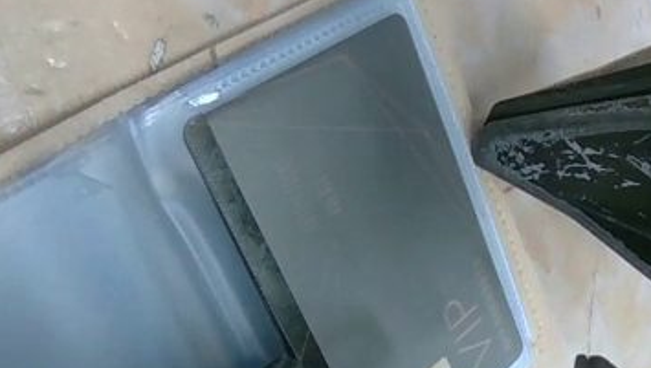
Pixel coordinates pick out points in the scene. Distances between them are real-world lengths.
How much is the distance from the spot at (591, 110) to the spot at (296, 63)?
~2.5 inches
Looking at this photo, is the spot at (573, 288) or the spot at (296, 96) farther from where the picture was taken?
The spot at (573, 288)
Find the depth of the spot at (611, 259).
~9.2 inches
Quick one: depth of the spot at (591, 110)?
~6.5 inches
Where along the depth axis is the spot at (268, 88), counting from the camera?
~5.7 inches
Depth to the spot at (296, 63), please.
~6.0 inches
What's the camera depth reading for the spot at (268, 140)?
~5.7 inches
